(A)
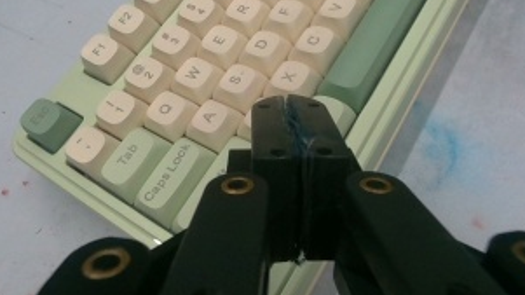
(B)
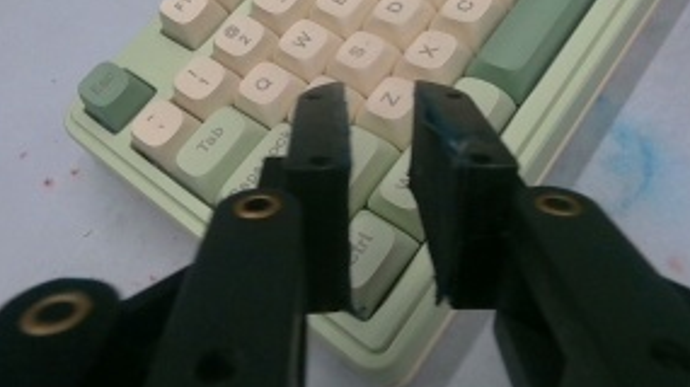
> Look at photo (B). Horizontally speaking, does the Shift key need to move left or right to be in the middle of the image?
right
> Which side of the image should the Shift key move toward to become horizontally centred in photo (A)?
right
